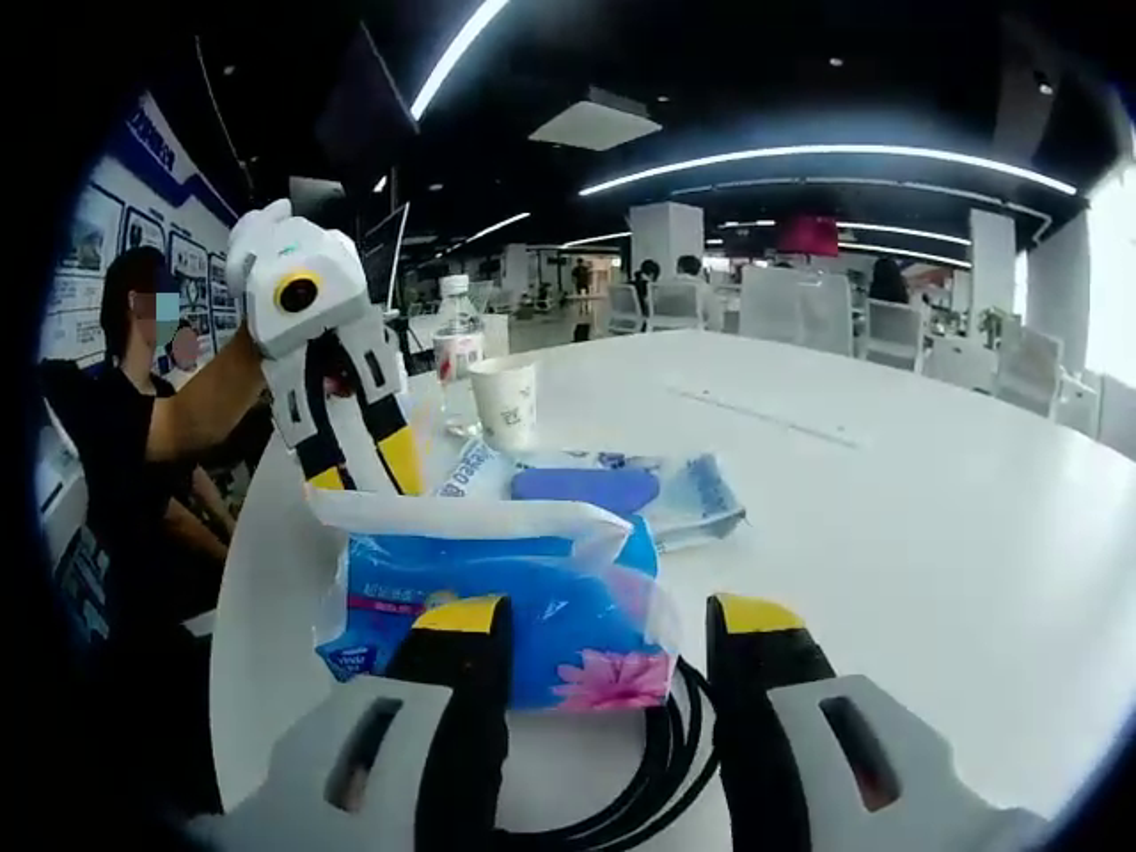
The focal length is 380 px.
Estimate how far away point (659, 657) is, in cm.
10.5
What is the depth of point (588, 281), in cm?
472.6
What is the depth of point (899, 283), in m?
1.80
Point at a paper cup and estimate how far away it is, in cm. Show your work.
Pixel: (508, 403)
Opposite edges: (476, 404), (535, 404)
Span in the image = 535 - 476 = 59 px
Actual span ≈ 5.6 cm
Distance = focal length * actual span / span in the image = 380 * 5.6 / 59 = 36.1 cm
